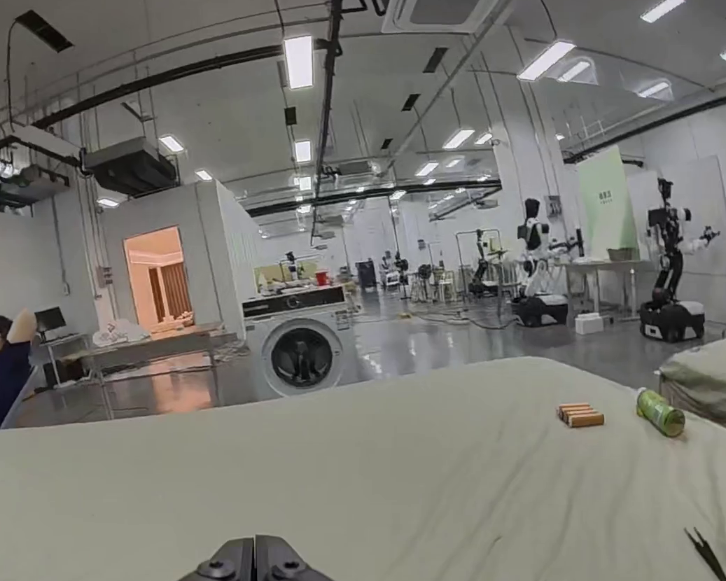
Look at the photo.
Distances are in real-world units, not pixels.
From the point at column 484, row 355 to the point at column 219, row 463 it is 11.5 ft.
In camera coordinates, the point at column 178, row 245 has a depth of 23.3 ft.
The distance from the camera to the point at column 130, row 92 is 13.5 ft.
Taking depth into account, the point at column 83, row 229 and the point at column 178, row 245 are 6.1 ft apart.
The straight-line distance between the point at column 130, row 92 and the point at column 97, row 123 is 10.1 ft.
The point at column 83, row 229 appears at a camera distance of 19.1 ft.
